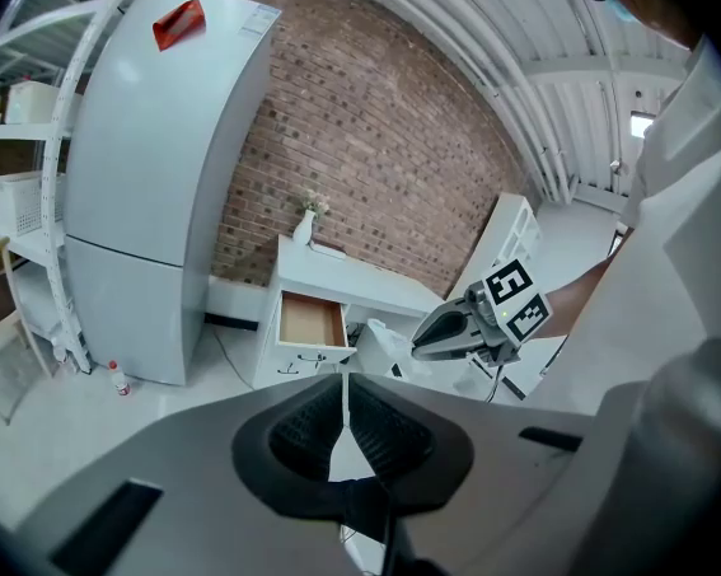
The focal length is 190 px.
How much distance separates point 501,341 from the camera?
207 mm

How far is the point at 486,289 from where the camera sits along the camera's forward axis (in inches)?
9.34

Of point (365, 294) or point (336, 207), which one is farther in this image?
point (336, 207)

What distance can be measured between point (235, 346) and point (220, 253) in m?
0.662

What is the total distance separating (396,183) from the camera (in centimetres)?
136.2

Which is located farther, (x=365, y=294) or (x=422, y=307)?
(x=422, y=307)

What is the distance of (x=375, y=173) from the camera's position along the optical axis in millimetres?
1263

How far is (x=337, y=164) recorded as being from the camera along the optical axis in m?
1.134

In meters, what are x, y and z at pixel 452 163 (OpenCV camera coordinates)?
(0.835, -1.109, 1.459)

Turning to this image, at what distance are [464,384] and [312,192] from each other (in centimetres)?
265.6

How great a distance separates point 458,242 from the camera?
196.3 cm

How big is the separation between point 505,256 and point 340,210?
191.3 cm

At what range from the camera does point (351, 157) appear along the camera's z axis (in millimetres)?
1141

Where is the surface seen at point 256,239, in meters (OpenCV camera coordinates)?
(-0.691, -0.321, 1.149)

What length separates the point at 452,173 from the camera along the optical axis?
4.957 ft

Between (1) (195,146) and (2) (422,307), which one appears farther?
(2) (422,307)

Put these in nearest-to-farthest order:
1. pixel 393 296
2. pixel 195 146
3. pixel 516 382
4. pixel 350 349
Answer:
pixel 195 146 < pixel 350 349 < pixel 393 296 < pixel 516 382

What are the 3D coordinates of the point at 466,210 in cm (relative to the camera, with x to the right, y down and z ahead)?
(110.6, -79.8, 179.2)

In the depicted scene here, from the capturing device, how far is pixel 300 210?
3.885ft

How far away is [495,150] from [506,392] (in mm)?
3162

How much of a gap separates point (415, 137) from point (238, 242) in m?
1.507

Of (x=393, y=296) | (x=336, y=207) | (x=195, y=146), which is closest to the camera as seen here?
(x=195, y=146)

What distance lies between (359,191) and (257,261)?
876 millimetres
